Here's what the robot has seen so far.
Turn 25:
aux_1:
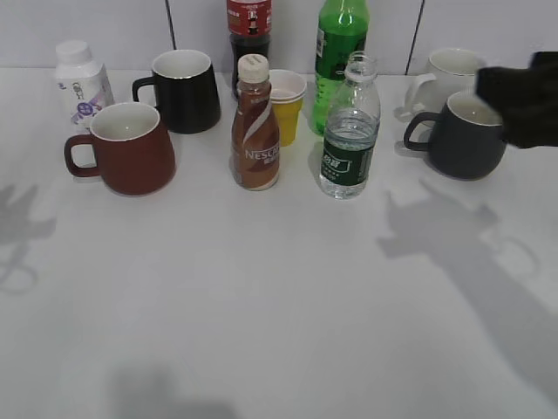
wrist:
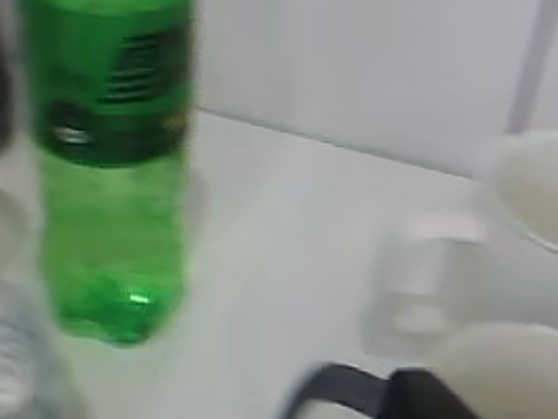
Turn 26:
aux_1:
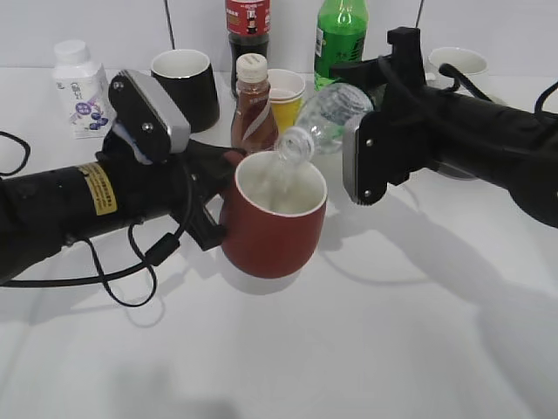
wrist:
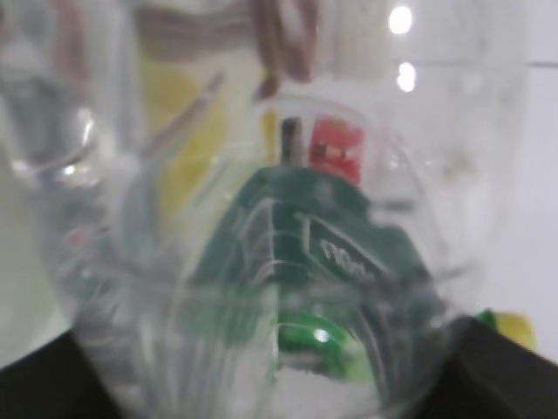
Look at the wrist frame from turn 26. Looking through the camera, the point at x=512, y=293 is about 11.7 inches away.
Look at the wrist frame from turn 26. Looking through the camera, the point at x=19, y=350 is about 7.4 inches away.
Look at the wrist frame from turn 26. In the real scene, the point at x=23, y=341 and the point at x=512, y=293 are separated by 11.5 inches, point to point.
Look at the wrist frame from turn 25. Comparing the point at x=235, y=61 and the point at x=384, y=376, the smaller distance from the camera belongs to the point at x=384, y=376.
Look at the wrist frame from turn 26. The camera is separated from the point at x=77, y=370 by 2.7 inches.
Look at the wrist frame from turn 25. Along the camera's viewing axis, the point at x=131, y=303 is 15.1 inches out.
